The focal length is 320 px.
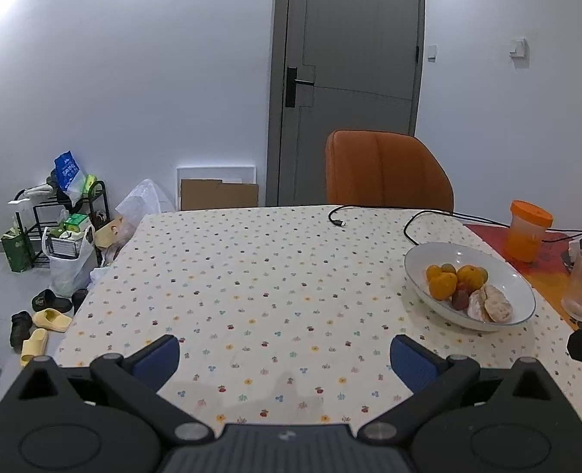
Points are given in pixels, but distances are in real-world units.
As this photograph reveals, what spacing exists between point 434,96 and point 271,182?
3.559ft

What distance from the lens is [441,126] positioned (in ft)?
5.035

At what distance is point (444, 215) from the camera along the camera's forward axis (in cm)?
71.9

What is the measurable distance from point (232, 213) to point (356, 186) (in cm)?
33.4

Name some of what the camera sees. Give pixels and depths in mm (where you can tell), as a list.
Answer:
- orange chair [387, 169]: 891 mm
- black cable [337, 223]
- white bowl [420, 256]: 456 mm

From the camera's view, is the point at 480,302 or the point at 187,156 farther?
the point at 187,156

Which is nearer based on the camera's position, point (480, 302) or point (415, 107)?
point (480, 302)

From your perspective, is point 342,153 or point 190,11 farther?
point 190,11

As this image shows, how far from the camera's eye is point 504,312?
0.336 meters

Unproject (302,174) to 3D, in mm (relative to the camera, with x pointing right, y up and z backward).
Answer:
(68, 366, -1868)

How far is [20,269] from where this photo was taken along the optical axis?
1.574m

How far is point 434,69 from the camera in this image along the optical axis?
4.976 ft

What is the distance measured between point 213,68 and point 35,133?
3.991 ft

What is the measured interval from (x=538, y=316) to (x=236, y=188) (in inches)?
63.89

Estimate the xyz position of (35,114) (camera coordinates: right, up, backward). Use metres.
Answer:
(-1.585, 0.807, -1.433)

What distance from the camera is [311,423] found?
23.7 centimetres

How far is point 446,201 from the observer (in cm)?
90.8

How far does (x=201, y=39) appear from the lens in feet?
4.827
